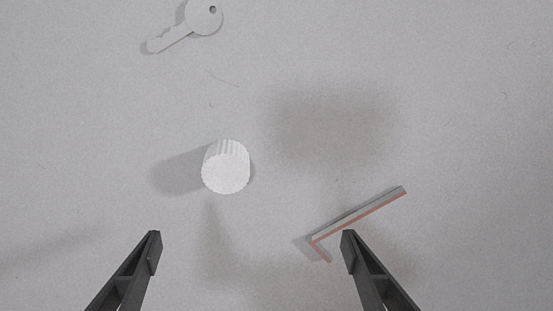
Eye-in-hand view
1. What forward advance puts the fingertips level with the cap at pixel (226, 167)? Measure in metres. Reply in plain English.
In the pointing direction, the distance still to close between the jaws and the cap at pixel (226, 167) is 0.059 metres.
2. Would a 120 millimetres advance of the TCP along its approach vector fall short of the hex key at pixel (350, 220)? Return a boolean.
False
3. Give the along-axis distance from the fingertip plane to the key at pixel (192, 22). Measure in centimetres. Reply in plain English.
The approach depth from the fingertips to the key at pixel (192, 22) is about 7.5 centimetres.
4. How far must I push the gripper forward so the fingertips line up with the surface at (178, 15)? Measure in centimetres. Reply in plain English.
The forward offset of the surface at (178, 15) from the gripper's fingertips along the gripper's pointing direction is 7.8 centimetres.
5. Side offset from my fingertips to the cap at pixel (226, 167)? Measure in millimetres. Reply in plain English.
Measured left/right from the fingertips, the cap at pixel (226, 167) sits 15 millimetres left.
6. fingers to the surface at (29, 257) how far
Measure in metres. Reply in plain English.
From the end effector fingertips to the surface at (29, 257) it is 0.223 metres.
